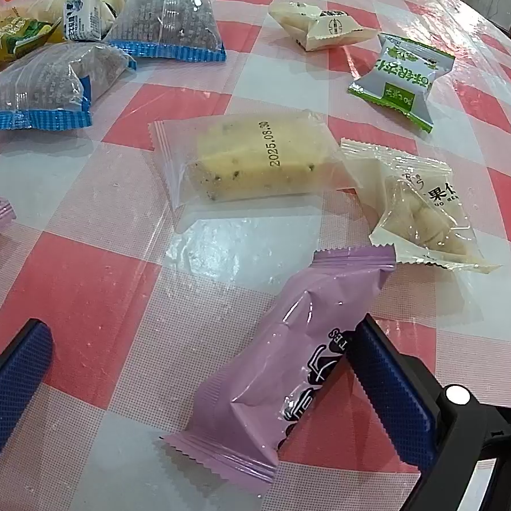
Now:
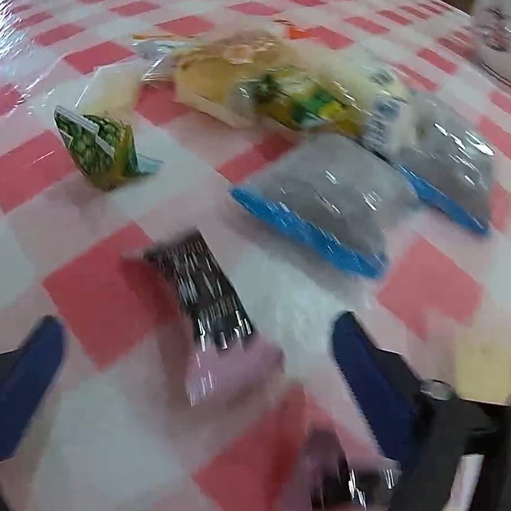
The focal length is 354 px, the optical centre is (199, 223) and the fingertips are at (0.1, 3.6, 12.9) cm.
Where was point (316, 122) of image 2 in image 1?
[21, 43]
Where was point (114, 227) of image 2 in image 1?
out of view
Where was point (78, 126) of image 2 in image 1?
out of view
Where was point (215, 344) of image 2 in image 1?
out of view
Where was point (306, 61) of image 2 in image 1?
[25, 9]
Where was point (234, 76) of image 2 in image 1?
out of view
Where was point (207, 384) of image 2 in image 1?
out of view
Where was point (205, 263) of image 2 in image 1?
out of view
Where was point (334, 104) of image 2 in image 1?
[44, 26]
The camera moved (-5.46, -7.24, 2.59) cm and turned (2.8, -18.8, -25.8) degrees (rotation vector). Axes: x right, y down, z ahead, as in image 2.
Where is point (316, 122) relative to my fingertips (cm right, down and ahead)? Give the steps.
Match in image 1: (21, 43)
Lens distortion: too large to triangulate
Estimated depth: about 18.7 cm
Right of the camera: about 6.7 cm
Down from the camera: about -5.7 cm
Offset = (right, down, depth) - fingertips = (6.7, -5.7, 18.7) - (0.1, 3.6, 12.9) = (6.6, -9.3, 5.8) cm
Is that point where the fingertips would close? no
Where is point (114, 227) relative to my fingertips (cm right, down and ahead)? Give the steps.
Match in image 1: out of view, so can't triangulate
Estimated depth: about 17.7 cm
Right of the camera = (x - centre x) * depth / focal length = (114 - 199) * 17.7 / 354 = -4.2 cm
Down from the camera = (y - centre y) * depth / focal length = (227 - 223) * 17.7 / 354 = 0.2 cm
Offset = (right, down, depth) - fingertips = (-4.2, 0.2, 17.7) - (0.1, 3.6, 12.9) = (-4.3, -3.4, 4.8) cm
Is that point where the fingertips would close? no
